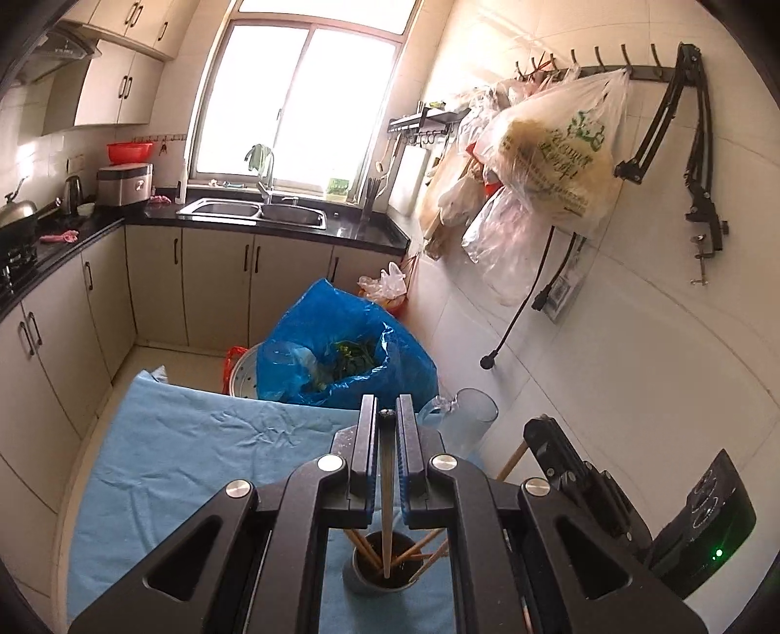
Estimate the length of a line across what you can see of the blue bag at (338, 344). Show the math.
Physical size ≈ 42.1 cm
Opposite edges: (266, 338), (426, 352)
Apparent size = √((426 − 266)² + (352 − 338)²) = 161 px
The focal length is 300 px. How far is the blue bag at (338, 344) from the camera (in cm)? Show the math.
Distance = focal length × physical size / apparent size = 300 × 42.1 / 161 = 78.4 cm
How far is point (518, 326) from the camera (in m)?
0.65
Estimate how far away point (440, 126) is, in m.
1.08
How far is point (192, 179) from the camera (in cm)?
147.5
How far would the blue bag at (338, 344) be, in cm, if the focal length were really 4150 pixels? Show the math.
Distance = focal length × physical size / apparent size = 4150 × 42.1 / 161 = 1085.2 cm
